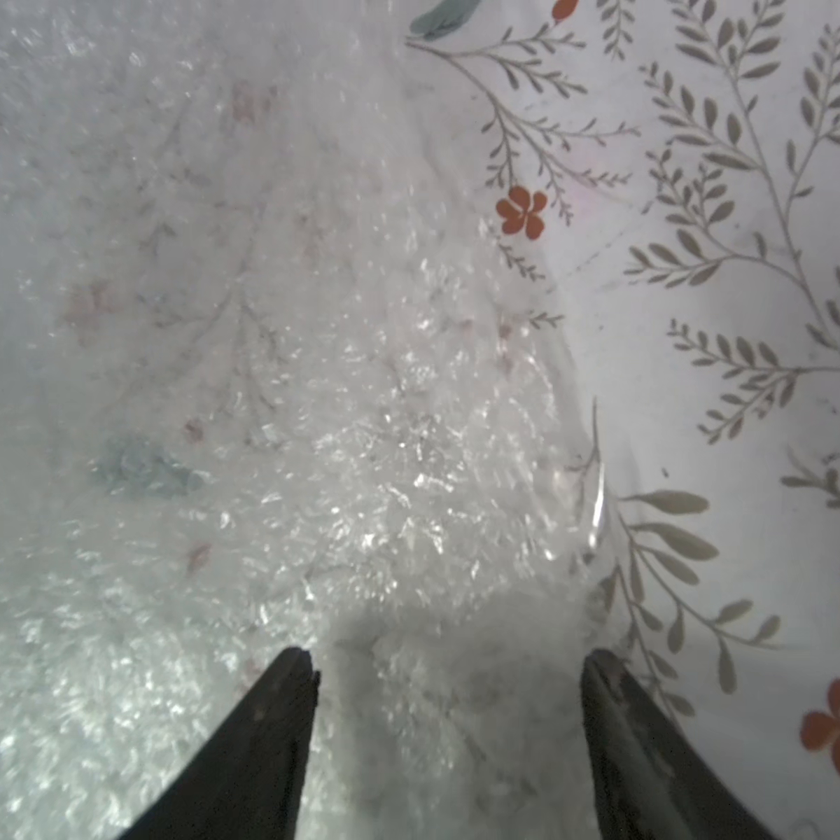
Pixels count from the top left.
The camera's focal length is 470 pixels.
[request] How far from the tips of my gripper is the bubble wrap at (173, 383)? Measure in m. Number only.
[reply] 0.101
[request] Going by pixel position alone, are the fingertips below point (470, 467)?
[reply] yes
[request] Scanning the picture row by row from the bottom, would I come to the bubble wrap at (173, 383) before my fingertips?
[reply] no
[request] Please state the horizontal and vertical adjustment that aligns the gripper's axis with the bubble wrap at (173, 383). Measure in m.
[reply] left 0.076, then up 0.036
